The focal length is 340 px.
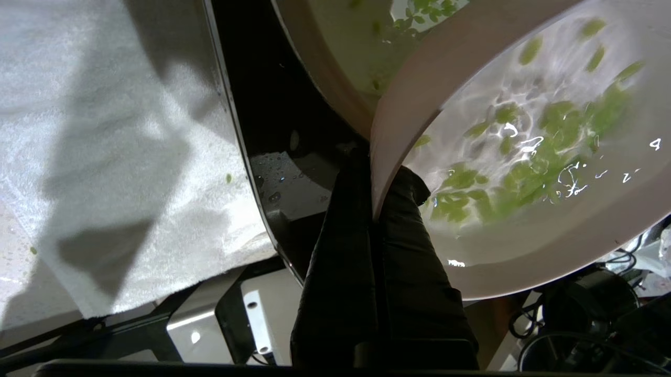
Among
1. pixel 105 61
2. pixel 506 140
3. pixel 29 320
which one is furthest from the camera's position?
pixel 29 320

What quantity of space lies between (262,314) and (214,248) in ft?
0.343

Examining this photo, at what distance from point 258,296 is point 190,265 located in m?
0.085

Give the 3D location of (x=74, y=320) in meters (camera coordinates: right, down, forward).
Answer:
(-0.269, 0.135, 0.358)

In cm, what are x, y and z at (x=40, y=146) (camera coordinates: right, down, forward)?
(-22.1, -3.4, 26.0)

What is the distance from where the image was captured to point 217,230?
36.4cm

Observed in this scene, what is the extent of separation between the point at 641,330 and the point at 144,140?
54.6cm

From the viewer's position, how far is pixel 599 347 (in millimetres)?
406

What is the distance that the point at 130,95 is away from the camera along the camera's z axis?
26.7 cm

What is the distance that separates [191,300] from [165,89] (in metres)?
0.227

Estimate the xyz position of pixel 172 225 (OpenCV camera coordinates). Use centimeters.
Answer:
(-16.0, 3.4, 34.3)

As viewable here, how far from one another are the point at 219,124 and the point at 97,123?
3.63 inches

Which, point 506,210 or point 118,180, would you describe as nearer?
point 506,210

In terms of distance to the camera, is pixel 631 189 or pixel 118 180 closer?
pixel 631 189

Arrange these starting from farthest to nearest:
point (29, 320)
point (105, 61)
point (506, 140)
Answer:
1. point (29, 320)
2. point (105, 61)
3. point (506, 140)

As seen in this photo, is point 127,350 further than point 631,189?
Yes

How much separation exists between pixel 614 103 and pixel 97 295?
442 mm

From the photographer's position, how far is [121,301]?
1.200ft

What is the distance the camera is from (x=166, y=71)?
26.8 cm

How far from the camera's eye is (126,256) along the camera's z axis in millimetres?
341

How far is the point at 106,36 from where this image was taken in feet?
0.786

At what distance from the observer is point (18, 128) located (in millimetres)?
247

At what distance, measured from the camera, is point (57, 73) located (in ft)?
0.787
